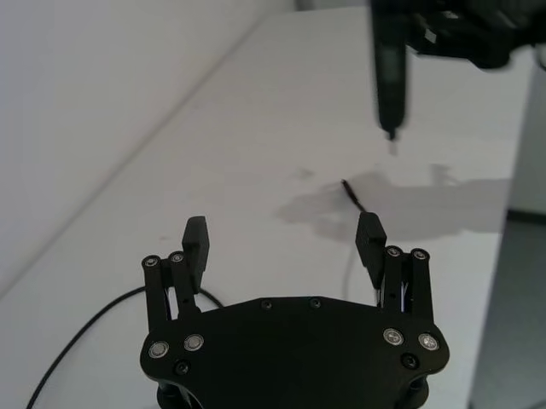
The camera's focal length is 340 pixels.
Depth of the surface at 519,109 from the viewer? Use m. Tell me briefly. In camera coordinates, the surface at 519,109 has a depth of 0.446 meters.
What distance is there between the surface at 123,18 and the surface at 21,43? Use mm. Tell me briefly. The surface at 123,18 and the surface at 21,43 sit about 171 millimeters from each other.
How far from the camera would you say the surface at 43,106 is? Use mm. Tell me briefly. The range from the camera to the surface at 43,106 is 446 millimeters.
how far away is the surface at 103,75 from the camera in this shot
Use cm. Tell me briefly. The distance between the lens and the surface at 103,75 is 52.0 centimeters.
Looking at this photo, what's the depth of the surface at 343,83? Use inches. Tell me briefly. The surface at 343,83 sits 22.4 inches from the camera.
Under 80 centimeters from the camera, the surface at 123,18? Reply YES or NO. YES
